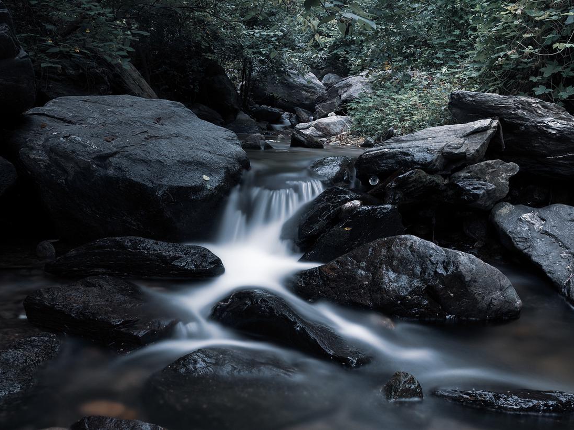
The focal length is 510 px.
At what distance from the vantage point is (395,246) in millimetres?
4586

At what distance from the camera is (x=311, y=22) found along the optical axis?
3.19m

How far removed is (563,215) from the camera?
5.53 m

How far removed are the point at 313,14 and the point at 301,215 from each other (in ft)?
10.2

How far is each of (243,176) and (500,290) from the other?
11.3 ft

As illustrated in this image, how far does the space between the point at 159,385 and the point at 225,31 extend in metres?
9.94

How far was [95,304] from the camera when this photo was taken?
3.95 meters

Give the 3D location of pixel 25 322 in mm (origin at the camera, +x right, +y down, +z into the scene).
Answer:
(-2016, 833, 3982)

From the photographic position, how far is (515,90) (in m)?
7.50

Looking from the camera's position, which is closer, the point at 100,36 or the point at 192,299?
the point at 192,299

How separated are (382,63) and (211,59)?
179 inches

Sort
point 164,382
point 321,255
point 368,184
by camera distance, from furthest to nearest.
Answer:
point 368,184, point 321,255, point 164,382

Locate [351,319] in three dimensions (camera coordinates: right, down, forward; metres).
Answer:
(0.56, 0.90, 4.40)

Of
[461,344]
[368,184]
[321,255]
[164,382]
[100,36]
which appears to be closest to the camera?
[164,382]

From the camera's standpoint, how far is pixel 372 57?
12873 mm

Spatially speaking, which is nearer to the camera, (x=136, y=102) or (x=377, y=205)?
(x=377, y=205)

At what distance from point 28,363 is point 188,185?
8.66 feet

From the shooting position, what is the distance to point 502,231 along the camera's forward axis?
18.5 ft

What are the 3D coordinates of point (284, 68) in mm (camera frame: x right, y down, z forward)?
(-57, -4168, 14597)

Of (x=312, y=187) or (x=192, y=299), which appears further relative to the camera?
(x=312, y=187)

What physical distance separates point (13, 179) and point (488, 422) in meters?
4.99

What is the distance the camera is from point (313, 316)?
447 centimetres

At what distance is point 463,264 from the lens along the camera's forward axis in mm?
4402
